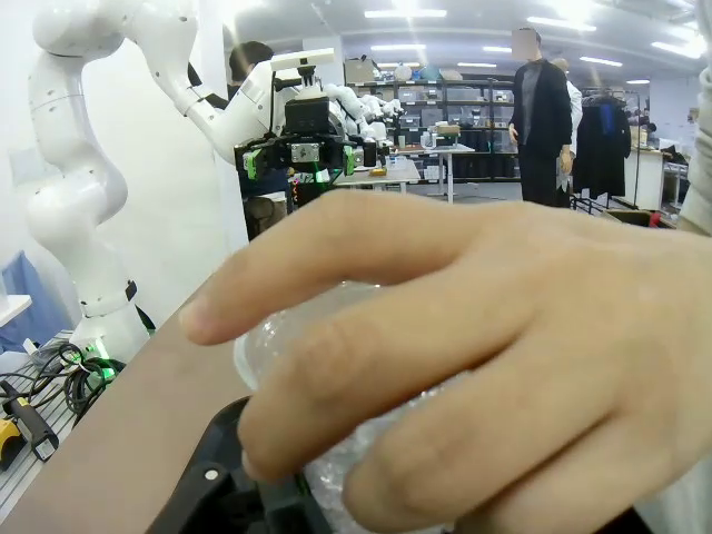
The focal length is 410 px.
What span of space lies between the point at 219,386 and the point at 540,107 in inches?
112.23

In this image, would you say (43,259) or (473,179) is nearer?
(43,259)

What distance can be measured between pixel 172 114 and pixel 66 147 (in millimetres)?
1217

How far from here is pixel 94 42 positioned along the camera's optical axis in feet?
1.660

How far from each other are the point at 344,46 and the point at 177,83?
18.401 feet

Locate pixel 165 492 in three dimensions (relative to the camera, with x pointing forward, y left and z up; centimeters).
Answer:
(31.0, 16.7, -19.4)

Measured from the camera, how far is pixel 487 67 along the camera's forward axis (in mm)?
5081

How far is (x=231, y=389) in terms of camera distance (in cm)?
45.7

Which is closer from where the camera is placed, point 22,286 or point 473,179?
point 22,286

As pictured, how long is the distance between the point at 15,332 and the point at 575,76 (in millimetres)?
6913

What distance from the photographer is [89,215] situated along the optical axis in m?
0.613

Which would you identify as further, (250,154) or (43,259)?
(43,259)

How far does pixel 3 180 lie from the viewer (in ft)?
5.764

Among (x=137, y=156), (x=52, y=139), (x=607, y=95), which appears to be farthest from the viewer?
(x=607, y=95)

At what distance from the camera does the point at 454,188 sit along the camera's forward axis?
571.2cm

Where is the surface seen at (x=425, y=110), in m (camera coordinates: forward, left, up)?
(5.557, -1.149, 2.489)

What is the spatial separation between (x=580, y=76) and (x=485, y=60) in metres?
1.480

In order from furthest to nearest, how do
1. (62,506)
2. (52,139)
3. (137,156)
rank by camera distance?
(137,156) → (52,139) → (62,506)

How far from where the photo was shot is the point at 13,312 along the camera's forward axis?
83.0 cm

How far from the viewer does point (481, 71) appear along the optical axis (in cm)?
516.8

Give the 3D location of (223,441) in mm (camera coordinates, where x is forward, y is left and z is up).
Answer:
(368, 123, -160)

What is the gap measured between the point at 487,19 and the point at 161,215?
500.1cm

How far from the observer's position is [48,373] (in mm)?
650
